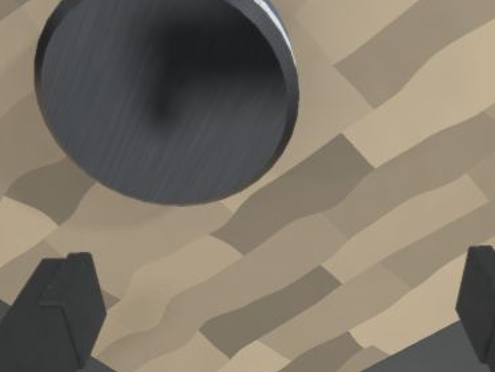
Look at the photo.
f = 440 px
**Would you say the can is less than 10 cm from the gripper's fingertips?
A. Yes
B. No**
A

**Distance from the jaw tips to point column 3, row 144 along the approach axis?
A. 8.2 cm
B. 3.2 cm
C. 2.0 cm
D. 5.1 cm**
A

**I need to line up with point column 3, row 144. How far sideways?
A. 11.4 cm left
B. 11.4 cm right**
A

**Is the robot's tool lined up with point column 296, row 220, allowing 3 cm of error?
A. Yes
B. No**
B

